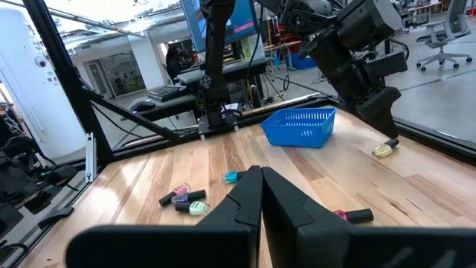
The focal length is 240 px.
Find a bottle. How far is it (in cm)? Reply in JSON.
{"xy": [197, 208], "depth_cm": 39.9}
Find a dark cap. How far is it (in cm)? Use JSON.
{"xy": [182, 207], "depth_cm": 41.2}
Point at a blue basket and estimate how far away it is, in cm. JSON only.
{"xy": [300, 127], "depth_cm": 51.4}
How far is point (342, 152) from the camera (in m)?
0.478
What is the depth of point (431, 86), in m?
3.128
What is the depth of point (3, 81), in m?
3.203
